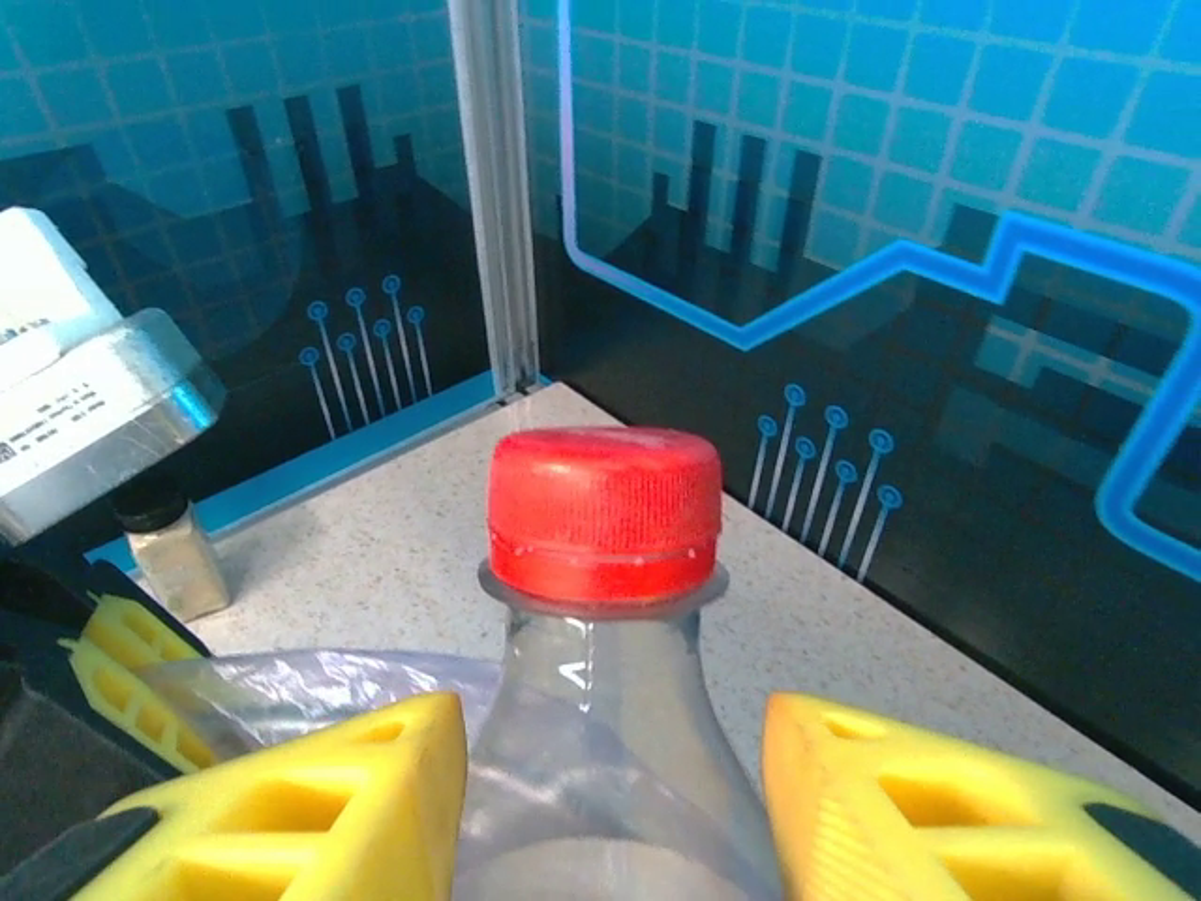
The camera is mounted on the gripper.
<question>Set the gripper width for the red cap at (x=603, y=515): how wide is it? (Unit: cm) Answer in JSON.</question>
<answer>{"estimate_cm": 3.0}</answer>
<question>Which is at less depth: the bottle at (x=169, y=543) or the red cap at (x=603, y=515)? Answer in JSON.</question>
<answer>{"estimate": "red cap"}</answer>
